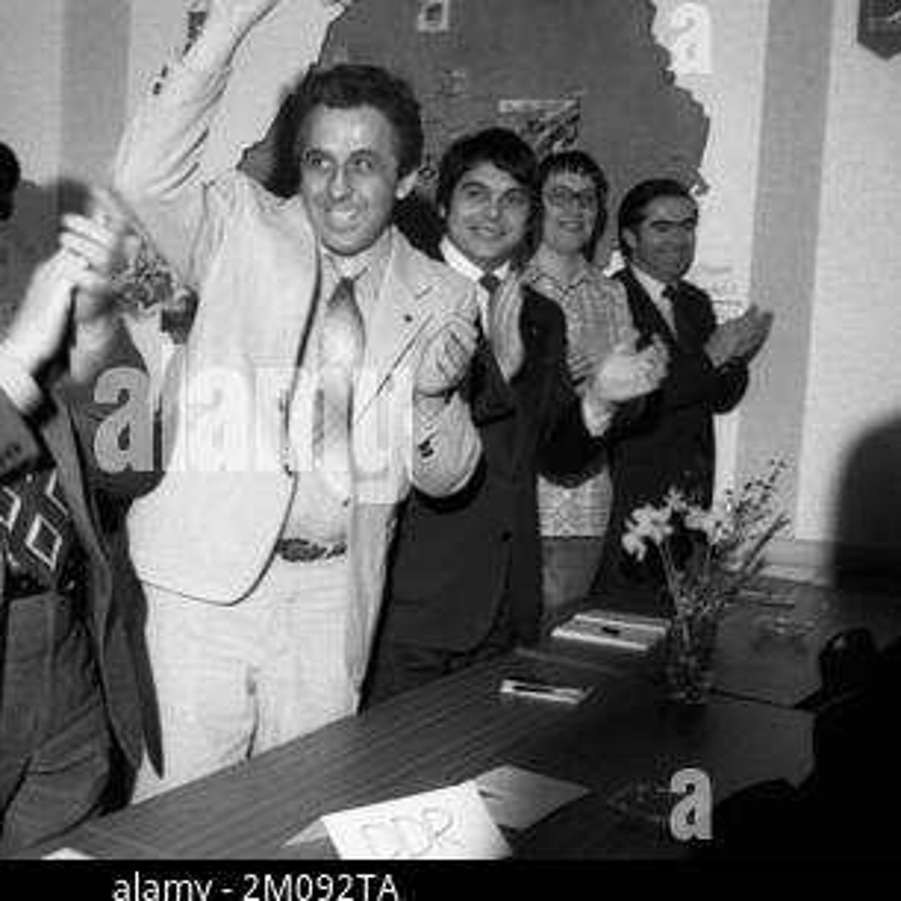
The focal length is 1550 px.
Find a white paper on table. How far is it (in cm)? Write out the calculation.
Pixel: (419, 828)
Opposite edges: (328, 831), (496, 825)
Span in the image = √((496 - 328)² + (831 - 825)²) = 168 px
Real span ≈ 19.1 cm
Depth = focal length · real span / span in the image = 1550 · 19.1 / 168 = 176.2 cm
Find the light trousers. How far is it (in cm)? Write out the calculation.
Pixel: (245, 669)
Opposite edges: (133, 790), (345, 581)
Span in the image = √((345 - 133)² + (790 - 581)²) = 298 px
Real span ≈ 45.2 cm
Depth = focal length · real span / span in the image = 1550 · 45.2 / 298 = 235.1 cm
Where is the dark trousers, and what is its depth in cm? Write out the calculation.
Pixel: (45, 731)
Opposite edges: (27, 849), (57, 596)
Span in the image = √((57 - 27)² + (849 - 596)²) = 255 px
Real span ≈ 32.2 cm
Depth = focal length · real span / span in the image = 1550 · 32.2 / 255 = 195.7 cm
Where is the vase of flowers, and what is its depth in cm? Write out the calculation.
Pixel: (705, 569)
Opposite edges: (672, 699), (772, 463)
Span in the image = √((772 - 672)² + (699 - 463)²) = 256 px
Real span ≈ 38.5 cm
Depth = focal length · real span / span in the image = 1550 · 38.5 / 256 = 233.1 cm
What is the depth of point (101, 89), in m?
2.998
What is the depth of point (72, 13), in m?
2.950
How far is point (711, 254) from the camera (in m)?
3.123
